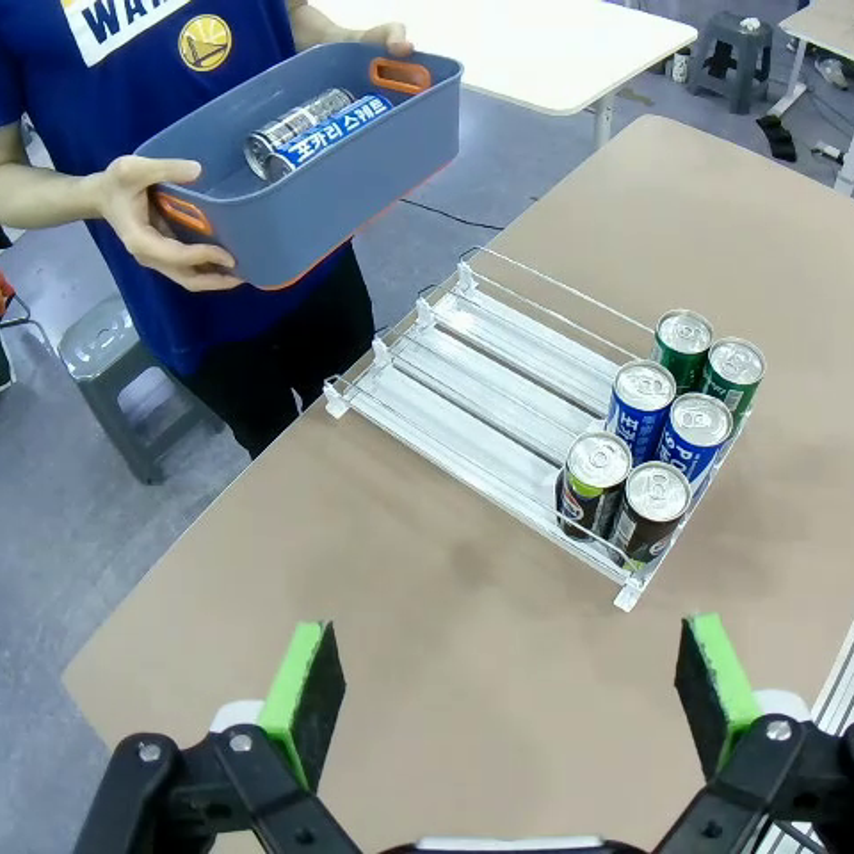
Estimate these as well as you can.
Any idea how wide the blue-and-white can located at 700,422 is, in inches? A rough figure will do. 2
Guess how far the blue-grey bin is from the lens. (Unit: inches) A rough figure will do. 18
Give me the depth of the blue-and-white can located at 700,422. (Unit: inches) A rough figure will do. 19
